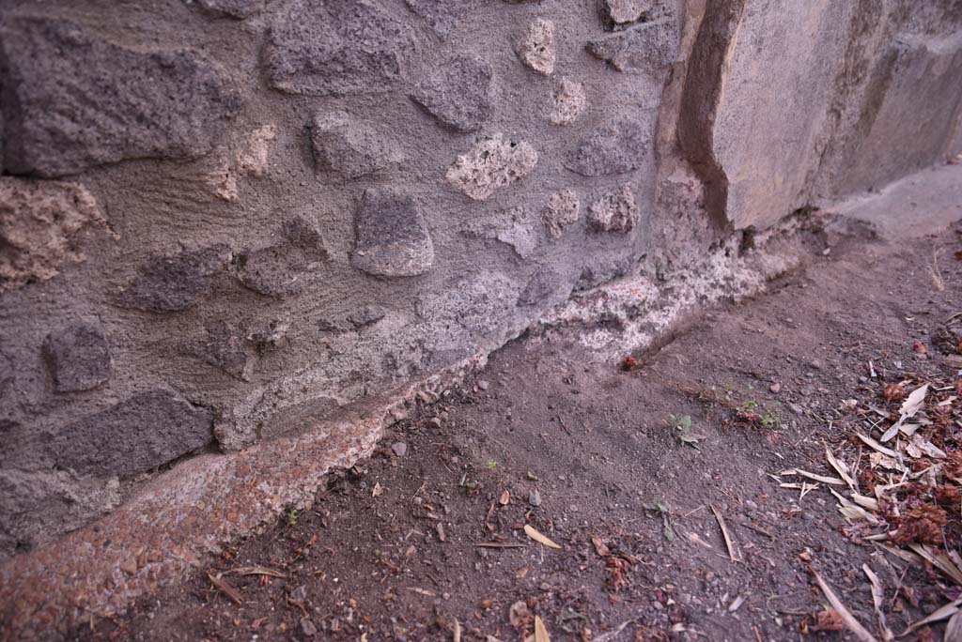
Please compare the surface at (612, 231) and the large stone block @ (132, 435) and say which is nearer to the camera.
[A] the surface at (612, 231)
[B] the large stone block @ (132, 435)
[B]
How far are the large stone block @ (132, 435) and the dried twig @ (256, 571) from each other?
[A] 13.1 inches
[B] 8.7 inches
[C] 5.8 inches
[B]
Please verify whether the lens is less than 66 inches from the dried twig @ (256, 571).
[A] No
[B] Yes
[B]
